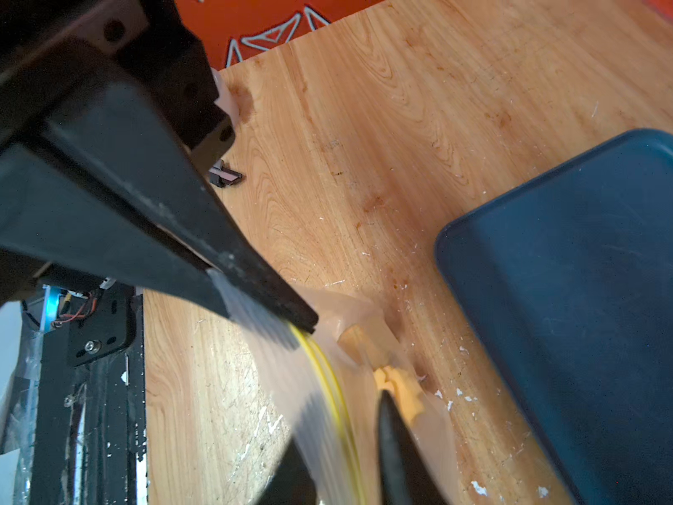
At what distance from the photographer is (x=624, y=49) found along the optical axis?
0.325 meters

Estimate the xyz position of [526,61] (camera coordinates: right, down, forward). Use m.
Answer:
(0.247, -0.230, 0.348)

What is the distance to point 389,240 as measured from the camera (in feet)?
0.988

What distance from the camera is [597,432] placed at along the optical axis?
208 millimetres

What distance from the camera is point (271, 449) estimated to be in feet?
0.834

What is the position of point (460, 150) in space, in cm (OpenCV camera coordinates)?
(14.5, -11.1, 32.2)

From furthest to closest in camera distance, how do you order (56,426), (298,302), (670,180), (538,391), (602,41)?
1. (602,41)
2. (56,426)
3. (670,180)
4. (538,391)
5. (298,302)

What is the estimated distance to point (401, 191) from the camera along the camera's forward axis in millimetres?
319

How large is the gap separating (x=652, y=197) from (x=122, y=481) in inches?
21.89

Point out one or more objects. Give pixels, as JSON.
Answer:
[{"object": "resealable bag", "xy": [348, 314]}]

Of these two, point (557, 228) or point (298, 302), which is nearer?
point (298, 302)

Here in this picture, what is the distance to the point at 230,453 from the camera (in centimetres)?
26.0

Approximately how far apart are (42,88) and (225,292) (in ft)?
0.193

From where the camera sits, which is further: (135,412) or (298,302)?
(135,412)

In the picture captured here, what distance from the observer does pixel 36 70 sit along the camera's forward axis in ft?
0.215

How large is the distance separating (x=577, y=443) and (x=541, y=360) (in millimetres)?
57

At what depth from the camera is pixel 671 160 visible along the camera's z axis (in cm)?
26.4
